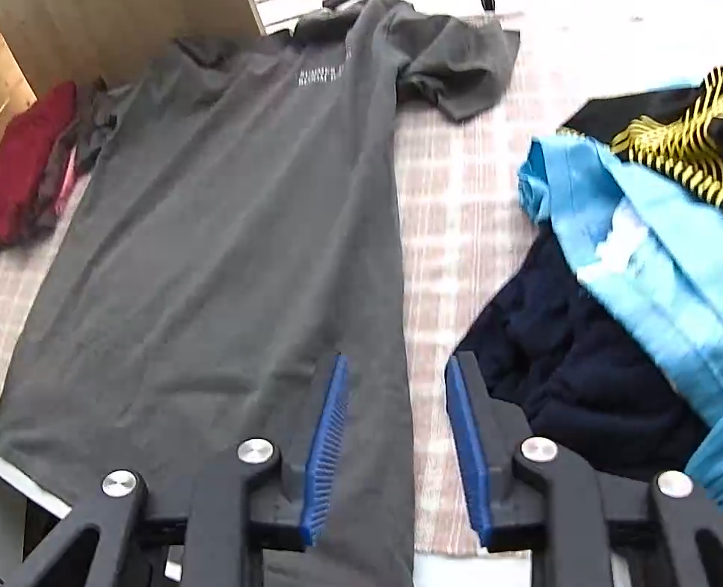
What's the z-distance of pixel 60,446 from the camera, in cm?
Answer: 32.1
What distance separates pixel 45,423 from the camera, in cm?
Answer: 33.2
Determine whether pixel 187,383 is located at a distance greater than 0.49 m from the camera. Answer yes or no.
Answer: No
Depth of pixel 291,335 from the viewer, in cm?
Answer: 29.8
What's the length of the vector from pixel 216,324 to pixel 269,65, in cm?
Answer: 29.7
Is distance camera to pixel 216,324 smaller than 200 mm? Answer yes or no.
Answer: No
